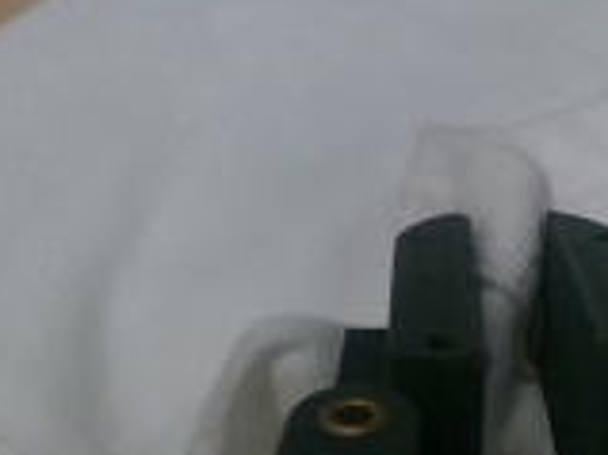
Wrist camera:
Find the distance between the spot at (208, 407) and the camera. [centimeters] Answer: 11.9
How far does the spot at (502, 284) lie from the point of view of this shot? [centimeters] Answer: 10.2
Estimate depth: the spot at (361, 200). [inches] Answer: 6.1
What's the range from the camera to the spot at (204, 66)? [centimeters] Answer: 18.6
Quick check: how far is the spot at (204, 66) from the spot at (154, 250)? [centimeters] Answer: 4.9
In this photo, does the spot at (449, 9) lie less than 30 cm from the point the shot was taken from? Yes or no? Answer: yes
